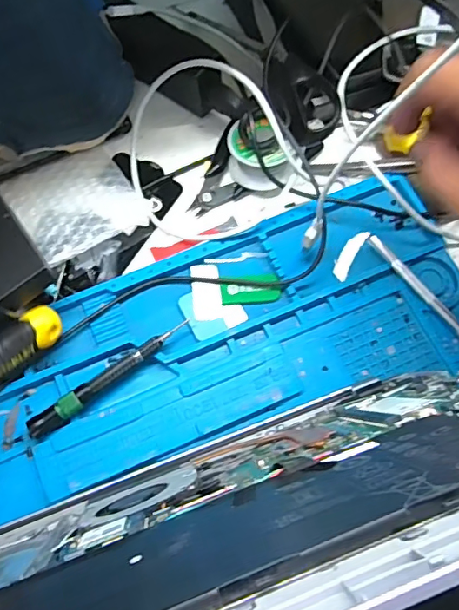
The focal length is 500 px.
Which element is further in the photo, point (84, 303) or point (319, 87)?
point (319, 87)

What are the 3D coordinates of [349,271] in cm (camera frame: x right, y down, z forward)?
(9.1, -2.4, 39.9)

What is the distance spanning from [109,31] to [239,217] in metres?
0.182

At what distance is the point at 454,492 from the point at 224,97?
1.174 ft

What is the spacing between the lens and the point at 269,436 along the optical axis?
1.033 ft

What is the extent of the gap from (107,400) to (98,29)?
0.974ft

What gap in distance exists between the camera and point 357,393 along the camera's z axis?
34.6cm

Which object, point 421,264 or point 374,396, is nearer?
point 374,396

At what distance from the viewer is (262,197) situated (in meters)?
0.417

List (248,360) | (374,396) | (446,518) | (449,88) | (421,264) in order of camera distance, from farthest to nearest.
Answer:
(421,264), (248,360), (374,396), (449,88), (446,518)

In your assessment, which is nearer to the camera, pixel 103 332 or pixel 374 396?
pixel 374 396

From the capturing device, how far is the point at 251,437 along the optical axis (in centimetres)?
32.8

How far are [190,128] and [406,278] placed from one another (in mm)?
219

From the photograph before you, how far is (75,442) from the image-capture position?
1.103 ft

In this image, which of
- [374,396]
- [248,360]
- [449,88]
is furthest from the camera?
[248,360]

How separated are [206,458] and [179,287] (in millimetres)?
135

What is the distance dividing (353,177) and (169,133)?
0.161 metres

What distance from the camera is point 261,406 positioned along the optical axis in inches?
13.78

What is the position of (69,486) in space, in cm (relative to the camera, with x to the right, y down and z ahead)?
(-10.7, 12.2, 32.1)

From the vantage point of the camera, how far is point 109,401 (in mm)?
352

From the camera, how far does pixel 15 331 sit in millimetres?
328

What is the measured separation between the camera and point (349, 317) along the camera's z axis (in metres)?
0.386

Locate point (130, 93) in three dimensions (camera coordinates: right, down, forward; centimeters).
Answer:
(-8.5, -17.6, 43.3)
